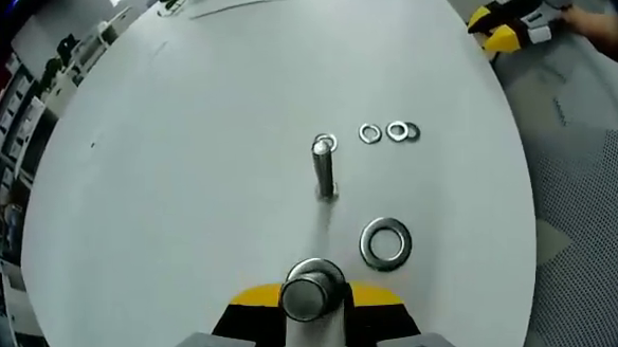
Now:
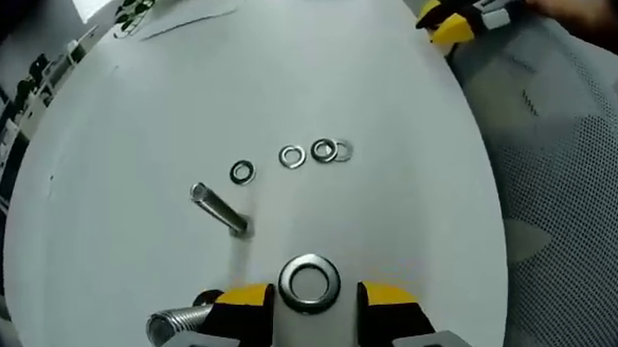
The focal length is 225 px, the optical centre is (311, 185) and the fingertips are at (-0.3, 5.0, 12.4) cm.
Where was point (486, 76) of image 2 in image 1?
[525, 83]
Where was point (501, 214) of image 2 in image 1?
[534, 214]
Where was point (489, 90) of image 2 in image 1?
[527, 96]
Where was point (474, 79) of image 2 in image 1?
[514, 85]
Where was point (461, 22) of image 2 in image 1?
[511, 34]
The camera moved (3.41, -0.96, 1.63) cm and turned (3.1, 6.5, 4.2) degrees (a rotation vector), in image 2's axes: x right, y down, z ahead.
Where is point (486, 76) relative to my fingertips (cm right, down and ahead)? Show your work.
Match in image 1: (525, 83)
Lens distortion: too large to triangulate
Estimated depth ≈ 16.8 cm
Right of the camera ≈ 19.3 cm
Down from the camera ≈ -12.0 cm
Offset = (right, down, depth) − fingertips = (19.3, -12.0, 16.8) − (-0.3, 5.0, 12.4) = (19.6, -17.0, 4.4) cm
Is that point where the fingertips would close? no
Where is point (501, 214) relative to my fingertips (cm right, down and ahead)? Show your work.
Match in image 1: (534, 214)
Lens distortion: too large to triangulate
Estimated depth ≈ 13.3 cm
Right of the camera ≈ 15.5 cm
Down from the camera ≈ 2.4 cm
Offset = (right, down, depth) − fingertips = (15.5, 2.4, 13.3) − (-0.3, 5.0, 12.4) = (15.8, -2.6, 0.9) cm
Is that point where the fingertips would close? no
